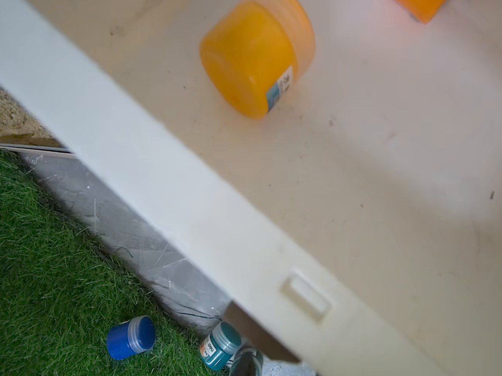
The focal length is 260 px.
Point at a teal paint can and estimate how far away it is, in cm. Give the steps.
Position in the image: (223, 342)
Opposite edges: (208, 335), (231, 356)
Size in pixels = √((231 - 208)² + (356 - 335)²) = 31 px
Actual size ≈ 3.4 cm
Depth = focal length × actual size / size in pixels = 260 × 3.4 / 31 = 28.5 cm
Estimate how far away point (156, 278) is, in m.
0.303
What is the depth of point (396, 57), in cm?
14.4
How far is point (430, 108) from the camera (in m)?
0.142
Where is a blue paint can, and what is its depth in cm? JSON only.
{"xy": [130, 338], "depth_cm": 26.8}
